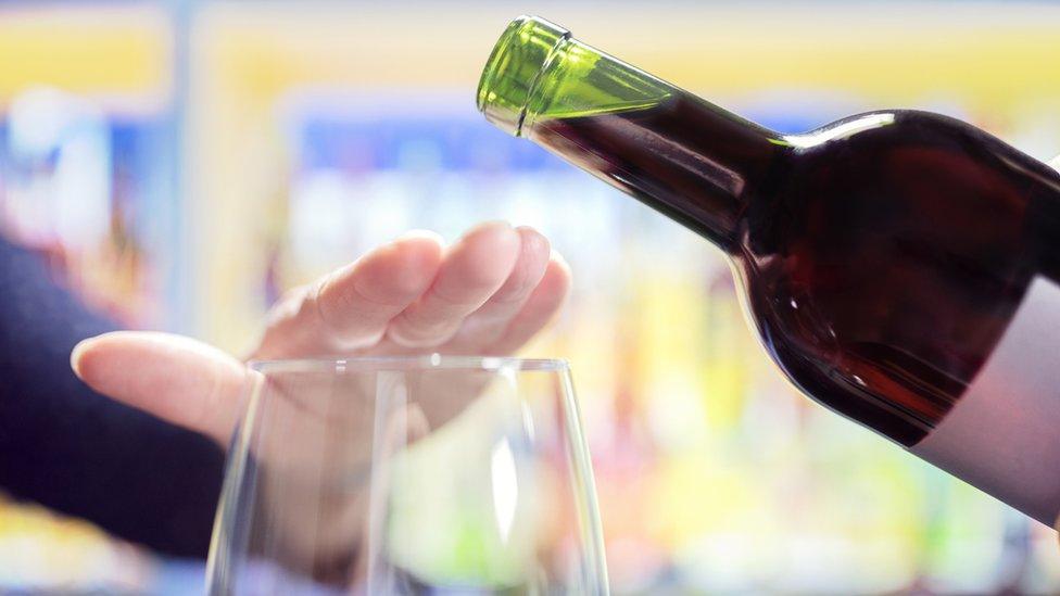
The z-distance from the camera to the wine glass at (x=408, y=482) is 36.1 centimeters.
